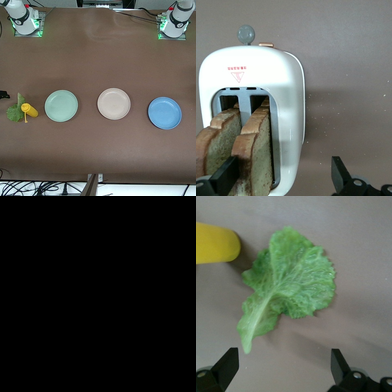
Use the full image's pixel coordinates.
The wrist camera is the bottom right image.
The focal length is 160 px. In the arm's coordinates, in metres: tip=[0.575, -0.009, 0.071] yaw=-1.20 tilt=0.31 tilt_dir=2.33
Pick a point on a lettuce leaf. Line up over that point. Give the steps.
Lettuce leaf: pixel (287, 285)
Spot straight below the gripper: (303, 324)
Offset right in the picture ≈ -0.016 m
Offset up in the picture ≈ 0.061 m
Picture right, in the arm's axes = (cos(yaw), sin(yaw)) = (cos(-1.20), sin(-1.20)) = (0.362, -0.932)
Picture up, in the arm's axes = (-sin(yaw), cos(yaw)) = (0.932, 0.362)
Move = offset right × picture right + offset up × picture up = -0.016 × (0.362, -0.932) + 0.061 × (0.932, 0.362) = (0.051, 0.037) m
New position = tip + move = (0.575, -0.009) + (0.051, 0.037) = (0.626, 0.028) m
Distance to move = √(0.051² + 0.037²) = 0.063 m
Already lined up (within 0.02 m)? 0.063 ≥ 0.02, so no
